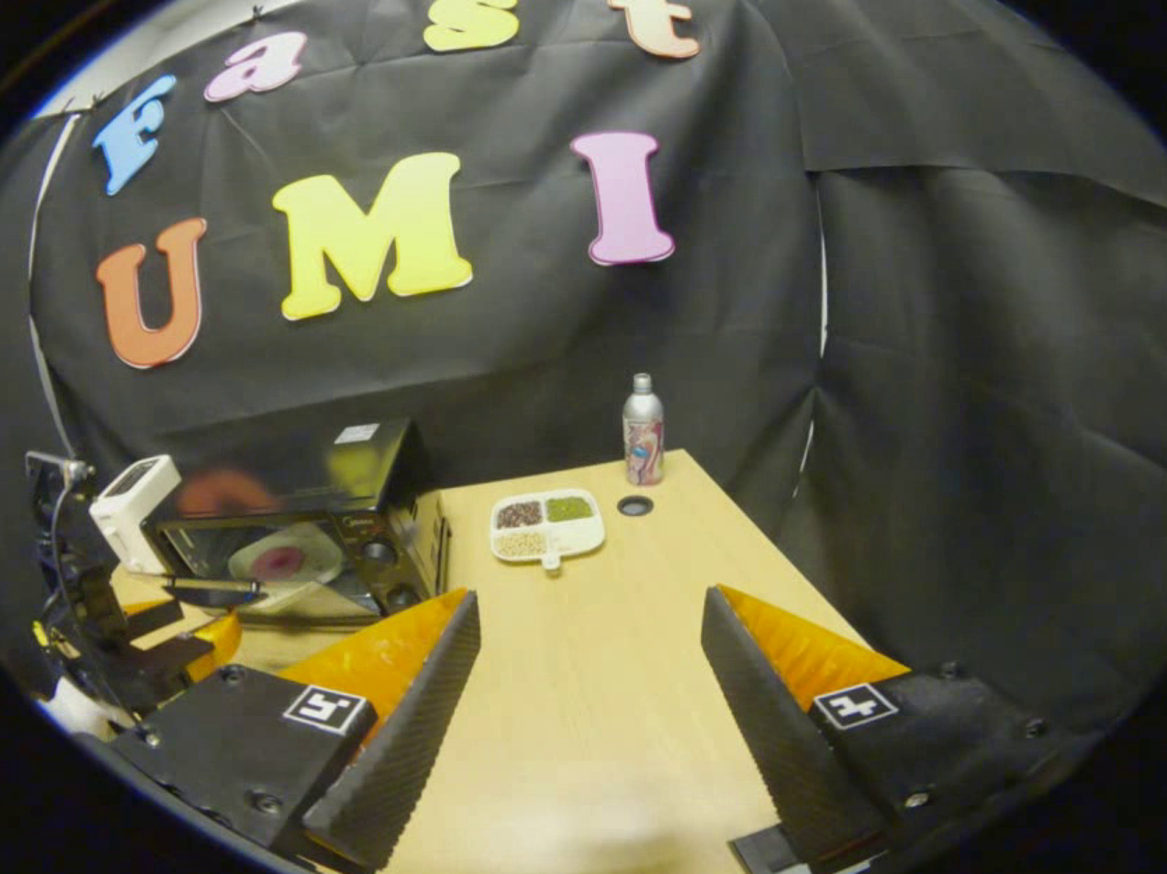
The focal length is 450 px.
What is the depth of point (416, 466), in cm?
51.8
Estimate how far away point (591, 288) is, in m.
0.705
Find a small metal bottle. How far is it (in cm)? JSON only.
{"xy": [644, 416], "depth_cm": 65.6}
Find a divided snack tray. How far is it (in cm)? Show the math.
Position in the image: (545, 520)
Edge pixels: (490, 537), (602, 523)
Span in the image = sqrt((602 - 490)^2 + (537 - 523)^2) = 113 px
Real span: about 15.5 cm
Distance from the camera = focal length * real span / span in the image = 450 * 15.5 / 113 = 61.7 cm
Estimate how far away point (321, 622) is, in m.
0.402
